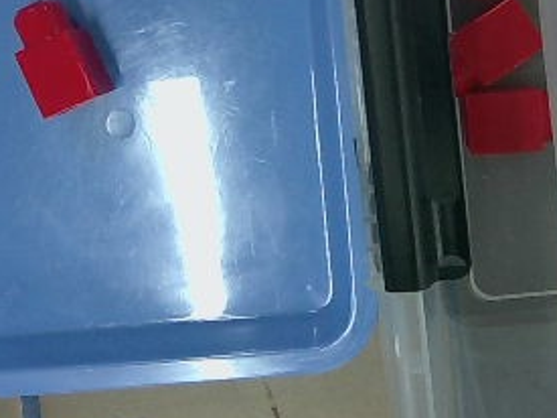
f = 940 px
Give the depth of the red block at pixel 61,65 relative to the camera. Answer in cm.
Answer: Its depth is about 48.1 centimeters.
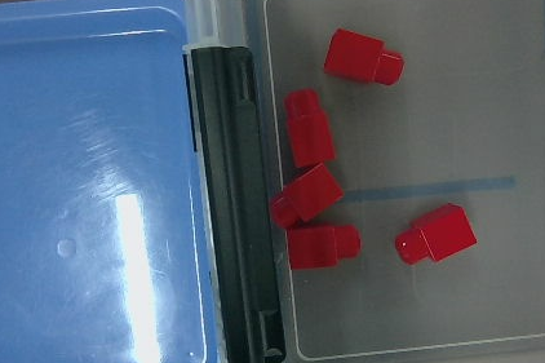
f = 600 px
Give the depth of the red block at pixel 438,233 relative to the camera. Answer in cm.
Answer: Its depth is about 46.8 centimeters.
